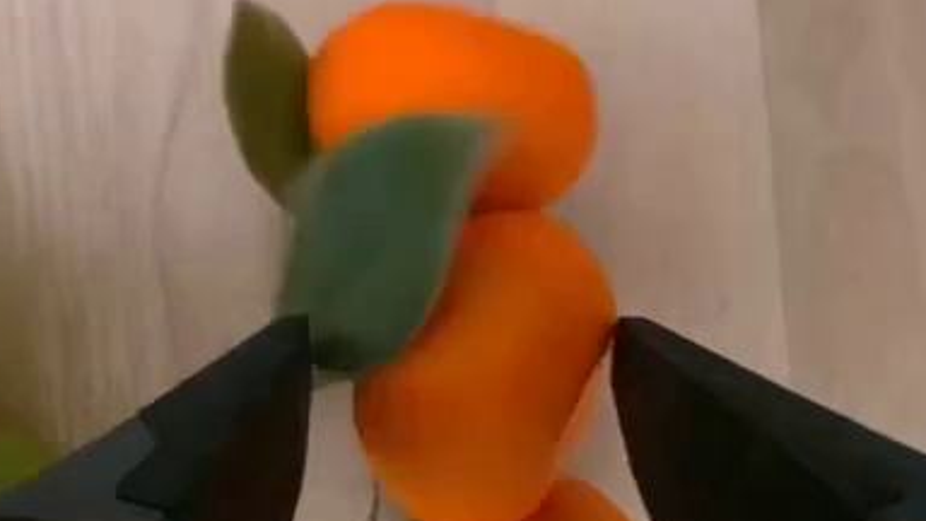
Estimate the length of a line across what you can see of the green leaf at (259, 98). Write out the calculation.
True size ~ 1.1 cm
Endpoints: (225, 100), (304, 96)
Size in pixels = sqrt((304 - 225)**2 + (100 - 96)**2) = 79 px
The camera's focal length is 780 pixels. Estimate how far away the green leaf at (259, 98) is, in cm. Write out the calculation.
Distance = focal length * true size / size in pixels = 780 * 1.1 / 79 = 10.9 cm
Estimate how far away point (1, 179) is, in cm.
14.2
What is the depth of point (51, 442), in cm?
14.4
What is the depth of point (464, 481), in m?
0.09
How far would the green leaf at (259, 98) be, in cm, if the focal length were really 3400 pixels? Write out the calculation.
Distance = focal length * true size / size in pixels = 3400 * 1.1 / 79 = 47.3 cm
